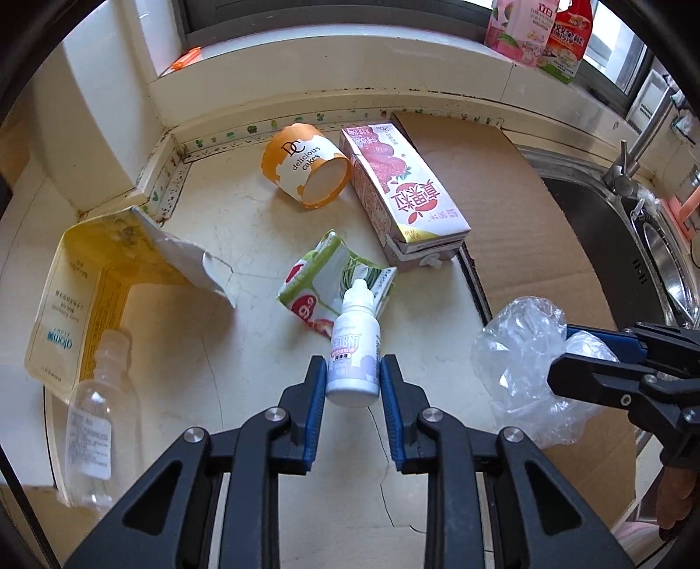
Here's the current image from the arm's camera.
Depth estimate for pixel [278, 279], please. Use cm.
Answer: Approx. 18.7 cm
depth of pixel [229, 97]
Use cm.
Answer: Approx. 21.4 cm
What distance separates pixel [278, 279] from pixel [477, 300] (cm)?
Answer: Approx. 14.5 cm
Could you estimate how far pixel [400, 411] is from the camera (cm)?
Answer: Approx. 8.2 cm
